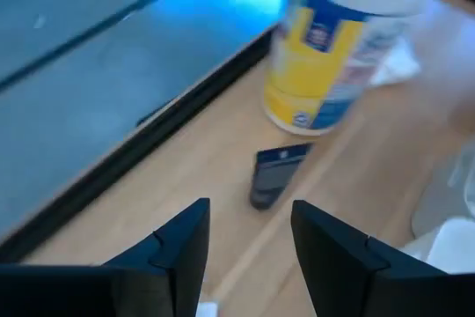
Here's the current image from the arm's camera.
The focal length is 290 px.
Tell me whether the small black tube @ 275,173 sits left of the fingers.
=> no
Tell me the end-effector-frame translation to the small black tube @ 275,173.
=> right: 3.2 cm / down: 3.3 cm / forward: 12.0 cm
